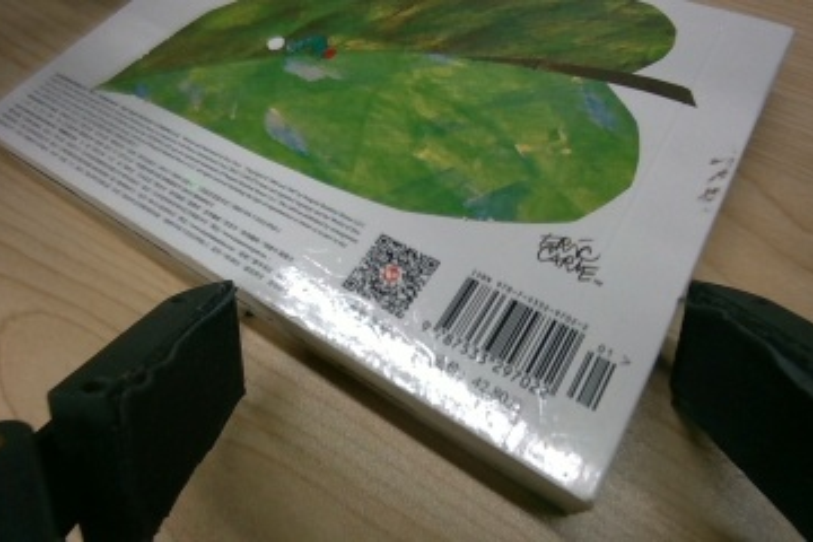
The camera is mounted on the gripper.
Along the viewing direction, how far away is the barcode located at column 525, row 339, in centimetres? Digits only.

7.8

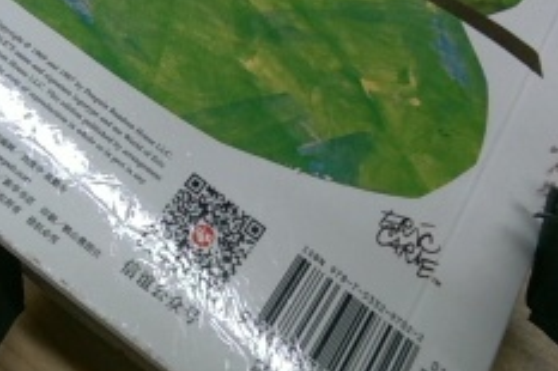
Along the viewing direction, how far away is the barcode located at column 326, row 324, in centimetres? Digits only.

7.3

